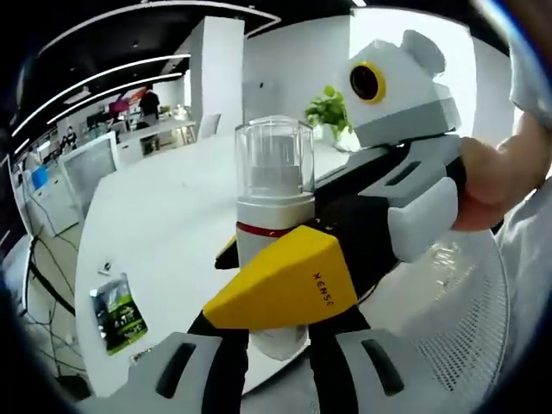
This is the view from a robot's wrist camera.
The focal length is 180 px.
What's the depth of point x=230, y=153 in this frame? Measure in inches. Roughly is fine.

33 inches

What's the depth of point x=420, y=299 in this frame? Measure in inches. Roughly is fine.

9 inches

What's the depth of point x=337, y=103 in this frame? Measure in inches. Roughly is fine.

36 inches

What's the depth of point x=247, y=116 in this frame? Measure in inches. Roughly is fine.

139 inches

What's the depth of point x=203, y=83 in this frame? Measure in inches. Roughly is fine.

83 inches

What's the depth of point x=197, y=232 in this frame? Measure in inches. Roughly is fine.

15 inches

